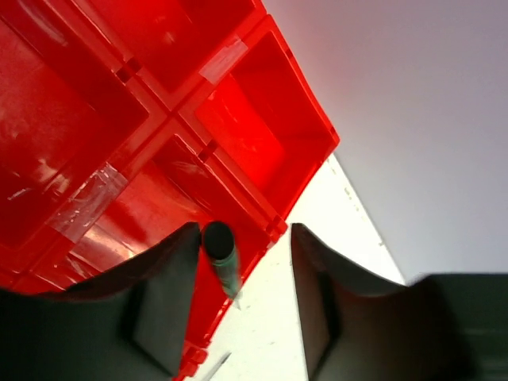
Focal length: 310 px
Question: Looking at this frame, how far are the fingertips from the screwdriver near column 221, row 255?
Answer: 0.028 m.

